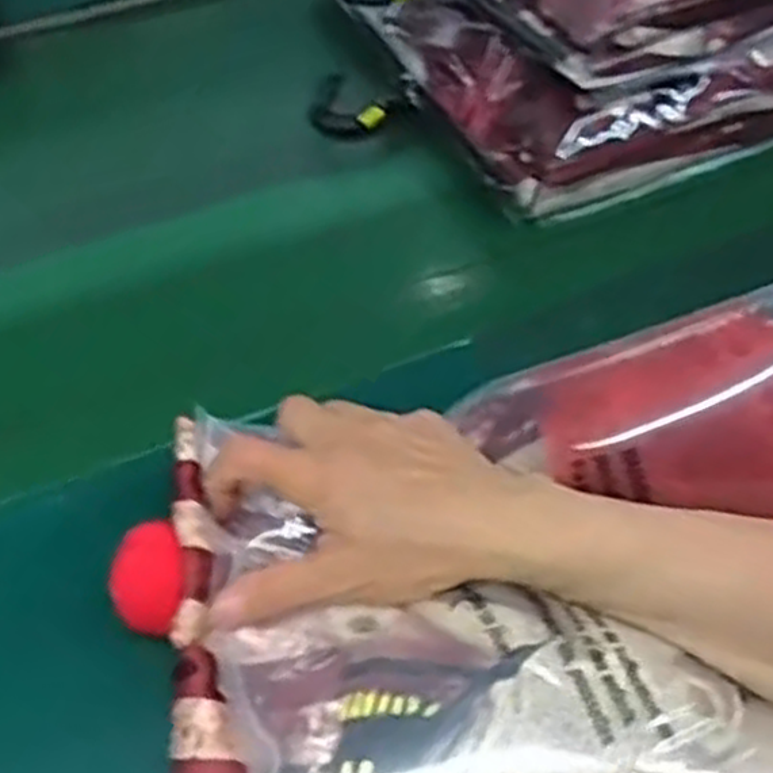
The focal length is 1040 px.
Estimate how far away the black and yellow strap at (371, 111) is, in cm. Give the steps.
Endpoints: (312, 100), (415, 112)
Actual size ≈ 7.3 cm
Size in the image = √((415 - 312)² + (112 - 100)²) = 104 px
Distance from the camera = focal length × actual size / size in the image = 1040 × 7.3 / 104 = 73.0 cm
